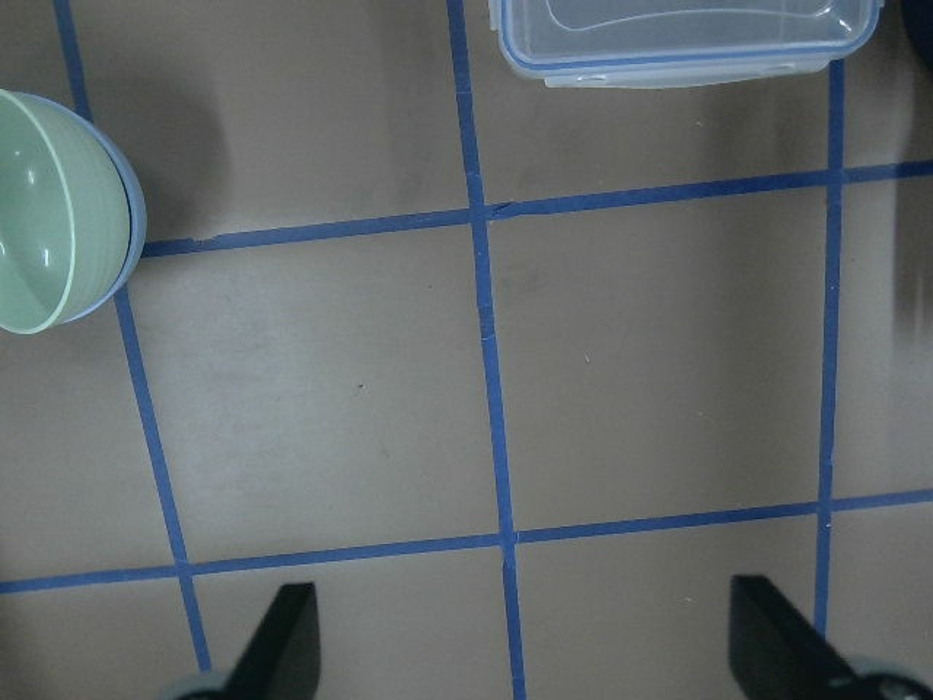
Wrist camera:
Q: Approach-axis distance from fingertips to the green bowl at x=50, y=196, please. [cm]
A: 28.0
Q: Which way is the green bowl, left or right of the gripper jaws?
A: left
Q: In the eye-in-hand camera, how far vertically is the green bowl from the gripper's approach line (cm)? Use signs: + is down.
A: -12.8
